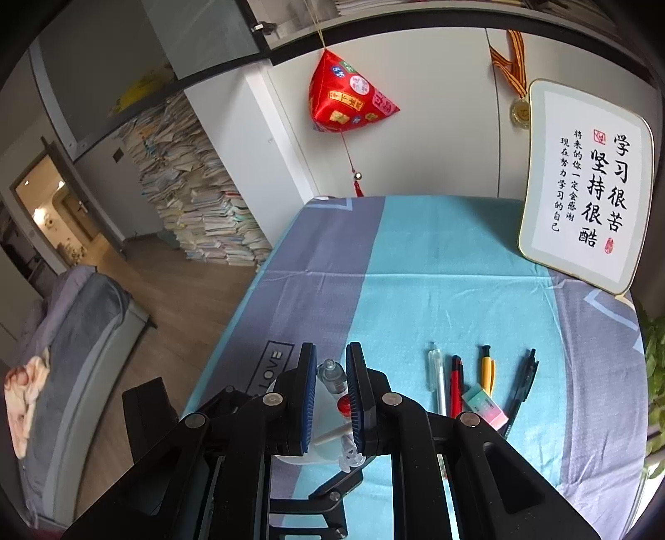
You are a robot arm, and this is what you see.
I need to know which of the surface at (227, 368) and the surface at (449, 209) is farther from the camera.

The surface at (449, 209), by depth.

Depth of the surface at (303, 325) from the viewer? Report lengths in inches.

Its depth is about 12 in.

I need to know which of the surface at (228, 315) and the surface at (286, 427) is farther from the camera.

That's the surface at (228, 315).

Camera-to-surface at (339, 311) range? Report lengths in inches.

About 12 in.

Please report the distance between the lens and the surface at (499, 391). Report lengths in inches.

About 7 in.

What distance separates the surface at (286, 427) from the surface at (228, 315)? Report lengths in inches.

Roughly 46 in.

